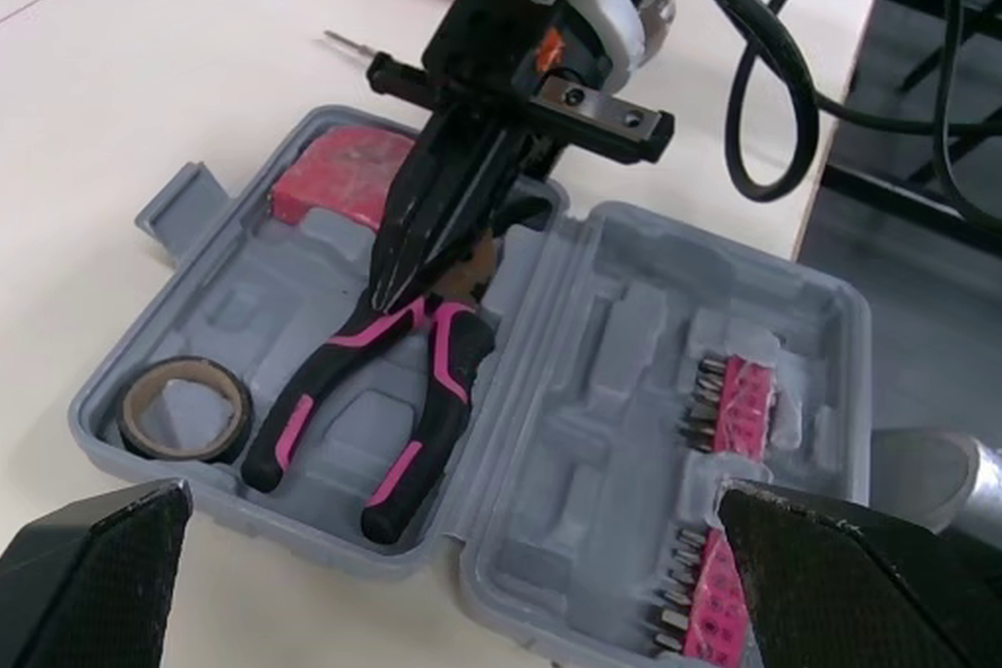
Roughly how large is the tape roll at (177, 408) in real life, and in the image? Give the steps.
True size ≈ 4.2 cm
Opposite edges: (121, 406), (252, 412)
Size in pixels = √((252 - 121)² + (412 - 406)²) = 131 px
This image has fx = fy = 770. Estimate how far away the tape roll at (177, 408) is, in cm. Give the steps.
Distance from the camera = focal length × true size / size in pixels = 770 × 4.2 / 131 = 24.7 cm
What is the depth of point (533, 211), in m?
0.317
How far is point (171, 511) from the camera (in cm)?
9.3
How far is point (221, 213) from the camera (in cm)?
29.5
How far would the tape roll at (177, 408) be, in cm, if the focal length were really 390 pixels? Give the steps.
Distance from the camera = focal length × true size / size in pixels = 390 × 4.2 / 131 = 12.5 cm
